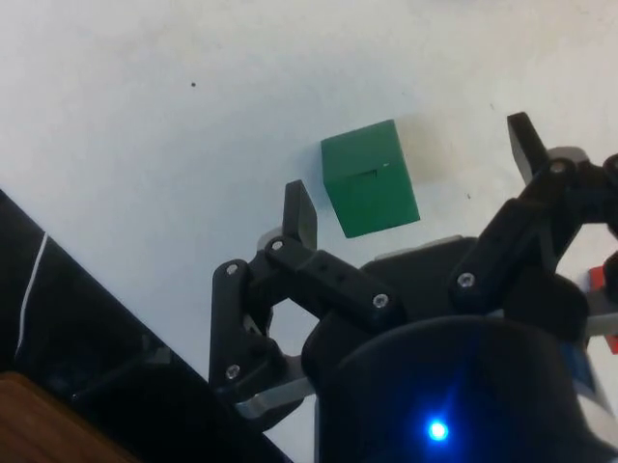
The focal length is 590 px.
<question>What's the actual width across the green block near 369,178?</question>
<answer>5 cm</answer>
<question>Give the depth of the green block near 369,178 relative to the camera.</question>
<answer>35 cm</answer>
